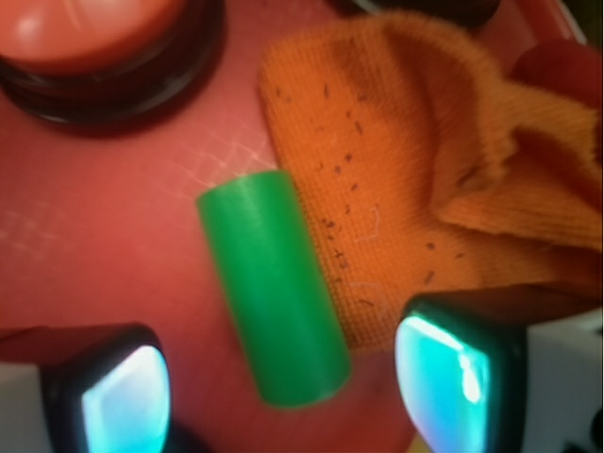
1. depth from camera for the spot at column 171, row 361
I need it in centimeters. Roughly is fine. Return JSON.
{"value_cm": 10}
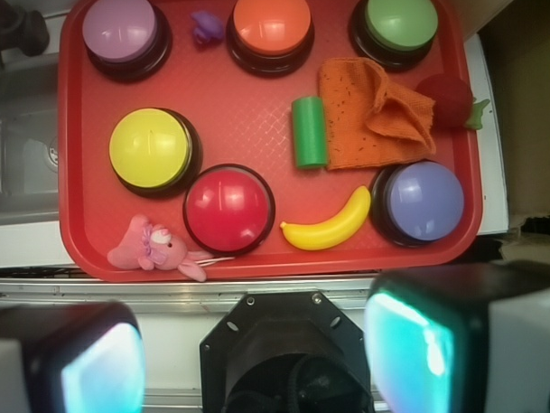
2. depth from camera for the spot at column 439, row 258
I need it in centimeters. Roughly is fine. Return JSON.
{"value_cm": 29}
